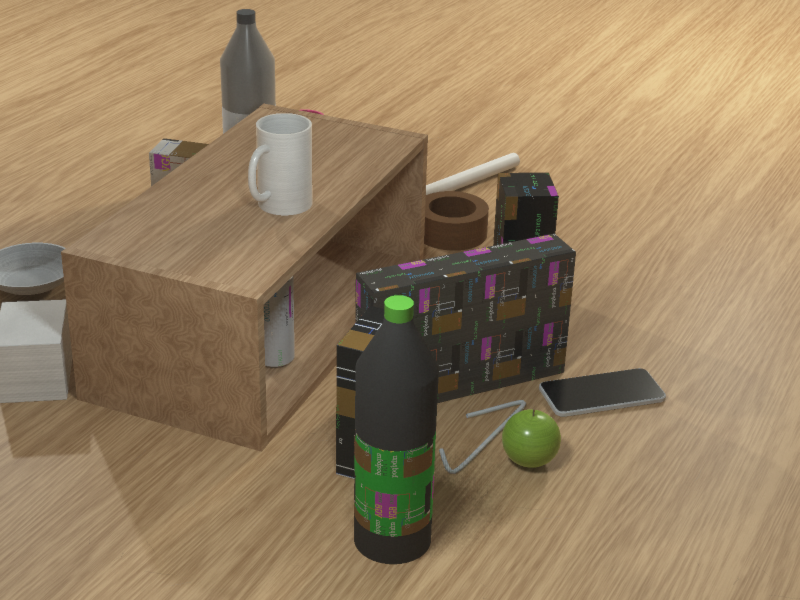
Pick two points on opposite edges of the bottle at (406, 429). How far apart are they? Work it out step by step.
Physical span ≈ 8.5 cm
Endpoints: (355, 429), (435, 430)
Span in the image = √((435 - 355)² + (430 - 429)²) = 80 px
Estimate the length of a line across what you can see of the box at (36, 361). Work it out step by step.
Physical span ≈ 13.5 cm
Endpoints: (36, 301), (36, 400)
Span in the image = 400 - 301 = 99 px
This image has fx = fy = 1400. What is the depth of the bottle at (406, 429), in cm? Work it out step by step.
Distance = focal length × physical span / span in the image = 1400 × 8.5 / 80 = 148.8 cm
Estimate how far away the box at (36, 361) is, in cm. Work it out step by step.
Distance = focal length × physical span / span in the image = 1400 × 13.5 / 99 = 190.9 cm
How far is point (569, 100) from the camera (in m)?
2.749
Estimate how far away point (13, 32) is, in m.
3.007
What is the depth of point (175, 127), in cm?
258.6
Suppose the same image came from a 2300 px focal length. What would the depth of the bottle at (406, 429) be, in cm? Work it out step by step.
Distance = focal length × physical span / span in the image = 2300 × 8.5 / 80 = 244.4 cm
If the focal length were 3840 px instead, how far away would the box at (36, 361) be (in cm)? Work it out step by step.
Distance = focal length × physical span / span in the image = 3840 × 13.5 / 99 = 523.6 cm
